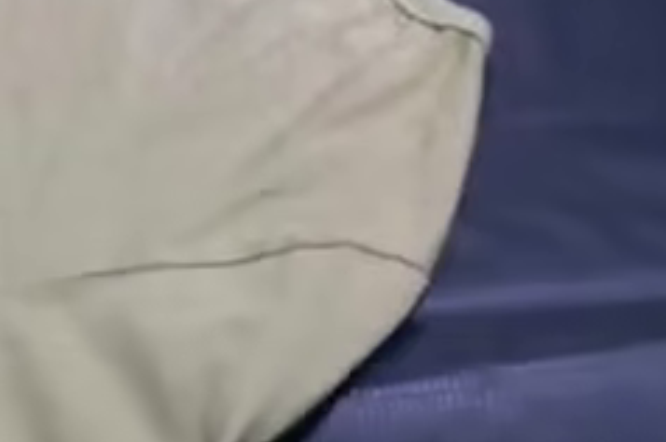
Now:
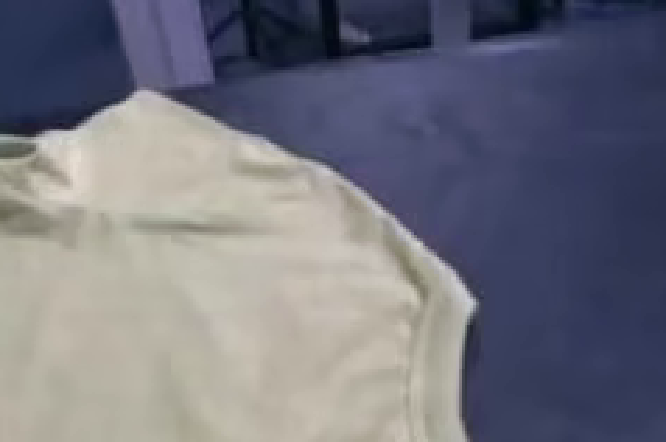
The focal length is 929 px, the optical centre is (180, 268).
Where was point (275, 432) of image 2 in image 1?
out of view
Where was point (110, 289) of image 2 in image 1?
out of view
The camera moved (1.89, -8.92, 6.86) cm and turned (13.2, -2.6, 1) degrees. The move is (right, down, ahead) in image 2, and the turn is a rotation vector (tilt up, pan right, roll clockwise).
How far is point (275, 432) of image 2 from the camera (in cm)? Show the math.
Match in image 1: out of view, so can't triangulate
Depth by eye ≈ 34.9 cm
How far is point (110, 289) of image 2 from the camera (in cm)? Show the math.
Match in image 1: out of view, so can't triangulate
Depth by eye ≈ 44.8 cm
